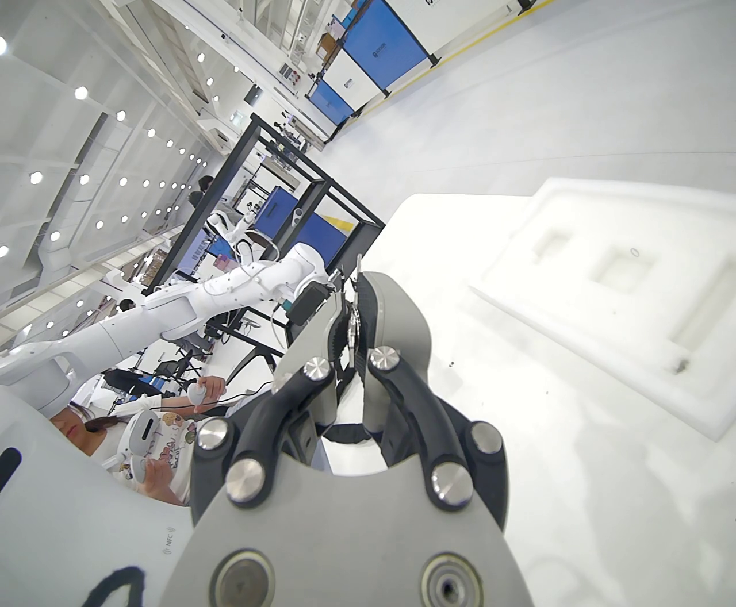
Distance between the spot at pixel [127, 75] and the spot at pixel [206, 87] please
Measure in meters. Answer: It comes to 1.487m.
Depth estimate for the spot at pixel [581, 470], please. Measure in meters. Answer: About 0.247m from the camera.
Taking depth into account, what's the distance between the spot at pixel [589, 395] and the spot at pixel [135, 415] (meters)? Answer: About 1.090m apart.
